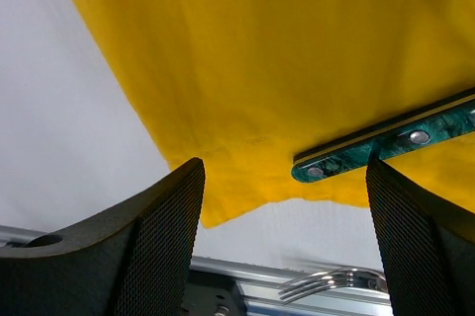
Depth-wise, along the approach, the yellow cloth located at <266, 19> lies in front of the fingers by 0.019m.
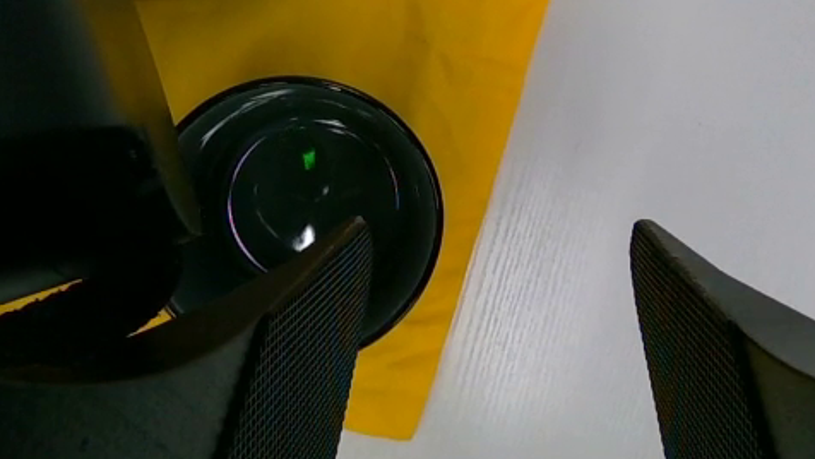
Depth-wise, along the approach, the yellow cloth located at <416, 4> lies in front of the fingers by 0.157m.
